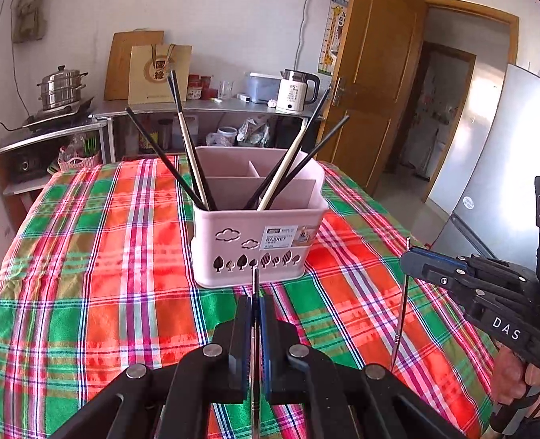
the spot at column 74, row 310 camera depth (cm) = 20.1
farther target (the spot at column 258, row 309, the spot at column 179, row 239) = spot at column 179, row 239
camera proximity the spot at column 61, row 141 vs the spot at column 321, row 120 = spot at column 61, row 141
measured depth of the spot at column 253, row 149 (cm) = 29.8
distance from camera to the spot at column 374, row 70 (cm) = 124.6
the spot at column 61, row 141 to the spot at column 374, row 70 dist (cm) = 182.4
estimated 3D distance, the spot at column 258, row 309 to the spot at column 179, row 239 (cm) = 25.4
